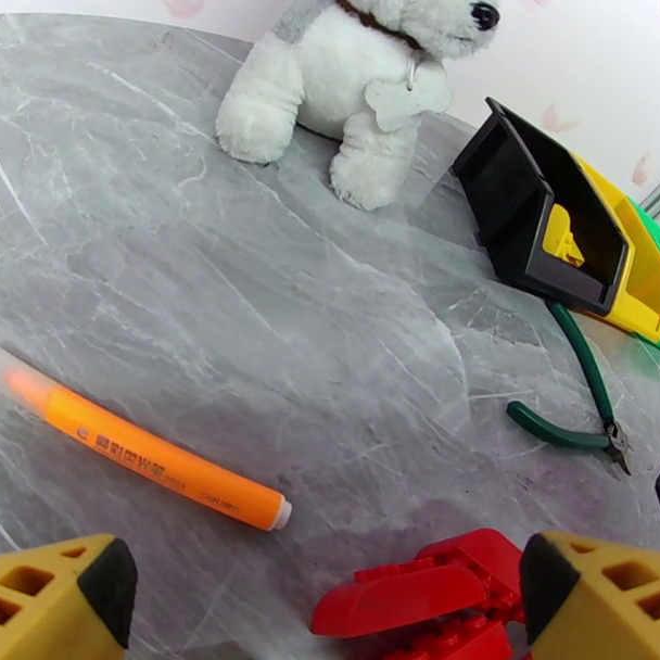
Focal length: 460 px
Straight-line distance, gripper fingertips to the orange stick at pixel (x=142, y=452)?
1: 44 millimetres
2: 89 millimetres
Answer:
2
